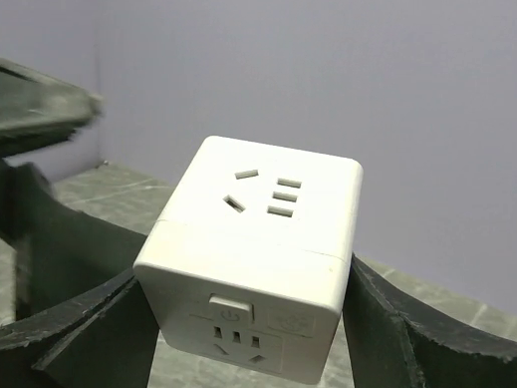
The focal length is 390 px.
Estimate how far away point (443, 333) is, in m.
0.08
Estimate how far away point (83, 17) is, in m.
0.74
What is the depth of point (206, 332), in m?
0.13
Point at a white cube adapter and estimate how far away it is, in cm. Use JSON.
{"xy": [242, 264], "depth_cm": 10.7}
